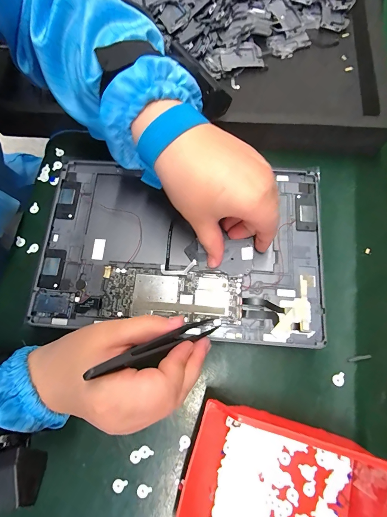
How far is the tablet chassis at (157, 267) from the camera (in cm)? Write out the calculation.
Edges: (42, 246), (322, 261)
Physical size across the view: about 26.3 cm
Size in the image = sqrt((322 - 42)^2 + (261 - 246)^2) = 280 px
Focal length: about 280 px
Distance from the camera = focal length * physical size / size in the image = 280 * 26.3 / 280 = 26.3 cm
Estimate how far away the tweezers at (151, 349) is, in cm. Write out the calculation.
Edges: (90, 380), (220, 323)
Physical size across the view: about 9.9 cm
Size in the image = sqrt((220 - 90)^2 + (380 - 323)^2) = 142 px
Distance from the camera = focal length * physical size / size in the image = 280 * 9.9 / 142 = 19.5 cm
